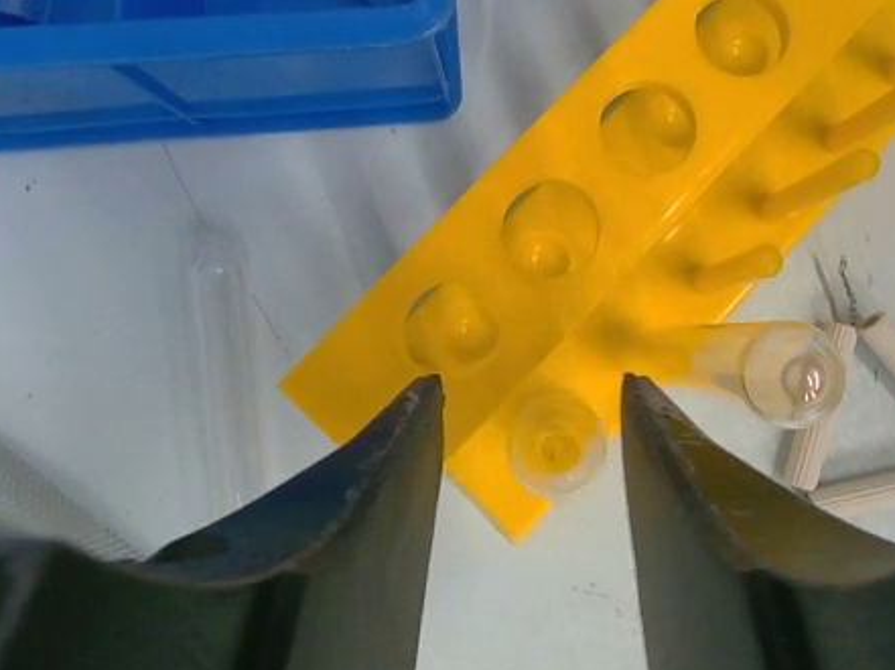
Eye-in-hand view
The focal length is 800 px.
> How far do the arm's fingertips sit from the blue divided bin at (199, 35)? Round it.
11 cm
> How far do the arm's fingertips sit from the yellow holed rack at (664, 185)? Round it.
5 cm
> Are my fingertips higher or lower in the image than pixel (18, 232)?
lower
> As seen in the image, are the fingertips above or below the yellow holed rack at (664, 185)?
below
